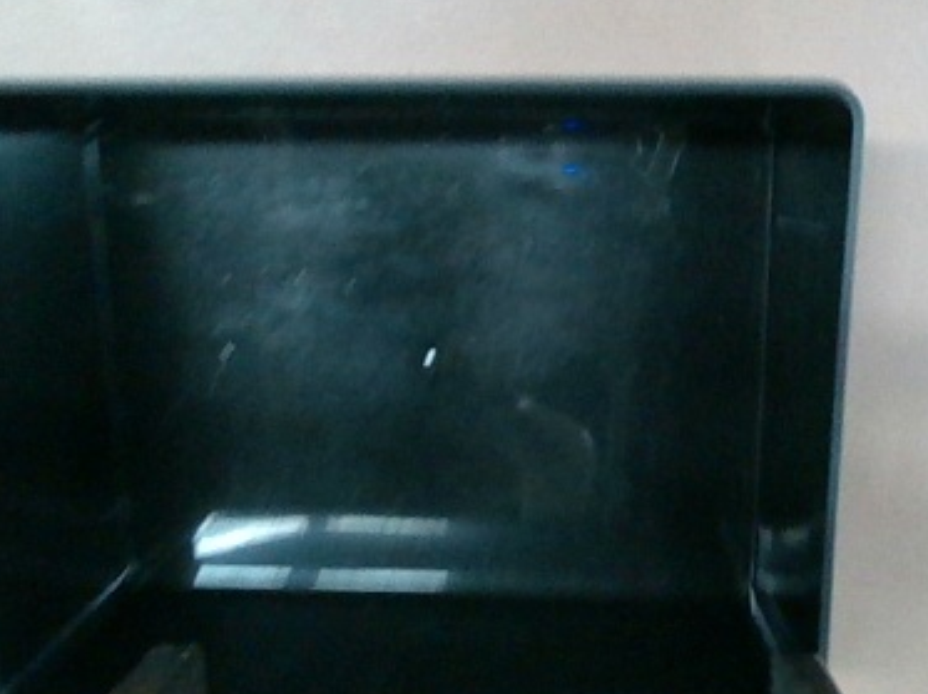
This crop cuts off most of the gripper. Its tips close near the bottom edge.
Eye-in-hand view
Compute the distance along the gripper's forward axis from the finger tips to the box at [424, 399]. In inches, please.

11.1

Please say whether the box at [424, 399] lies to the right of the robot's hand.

Nope

